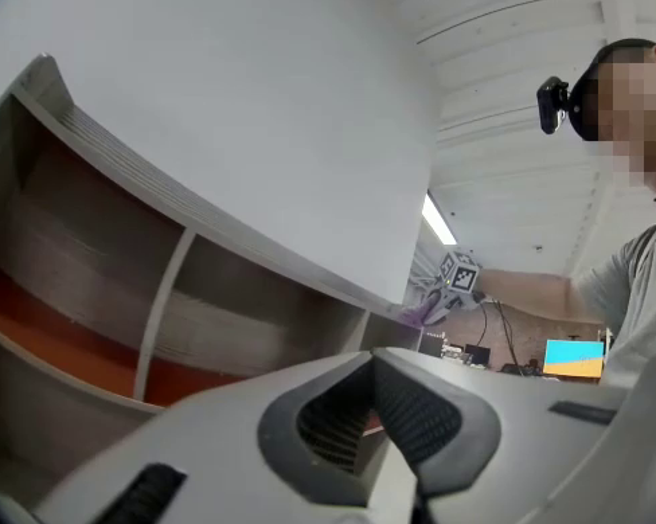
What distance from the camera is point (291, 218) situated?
43.0 centimetres

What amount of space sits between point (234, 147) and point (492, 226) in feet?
9.950

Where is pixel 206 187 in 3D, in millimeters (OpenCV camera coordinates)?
(-214, -126, 321)

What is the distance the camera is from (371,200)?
1.928ft

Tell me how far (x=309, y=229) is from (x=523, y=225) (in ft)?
9.512

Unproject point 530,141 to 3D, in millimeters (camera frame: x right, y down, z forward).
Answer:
(1605, -984, 994)

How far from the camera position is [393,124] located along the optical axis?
64.9 centimetres

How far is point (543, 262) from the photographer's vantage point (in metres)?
2.268

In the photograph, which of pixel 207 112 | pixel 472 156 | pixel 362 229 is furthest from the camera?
pixel 472 156

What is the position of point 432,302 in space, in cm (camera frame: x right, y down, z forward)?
(25.1, 10.3, 44.9)

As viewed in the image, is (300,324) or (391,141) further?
(391,141)

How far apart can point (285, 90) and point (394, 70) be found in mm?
646

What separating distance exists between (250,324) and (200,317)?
0.301ft

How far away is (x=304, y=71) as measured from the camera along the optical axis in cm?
40.7

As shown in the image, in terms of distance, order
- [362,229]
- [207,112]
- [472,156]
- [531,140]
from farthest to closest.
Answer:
[472,156] > [531,140] > [362,229] > [207,112]

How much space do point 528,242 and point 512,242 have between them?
9.54 inches

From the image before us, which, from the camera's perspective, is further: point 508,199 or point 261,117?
point 508,199

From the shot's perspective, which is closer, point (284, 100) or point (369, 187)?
point (284, 100)

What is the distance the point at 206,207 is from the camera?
31.2 cm

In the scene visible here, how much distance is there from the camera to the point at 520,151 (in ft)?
3.666

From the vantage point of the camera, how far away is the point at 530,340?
10.494 feet

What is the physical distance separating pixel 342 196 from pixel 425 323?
38.9 cm

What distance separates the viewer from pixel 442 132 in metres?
1.369
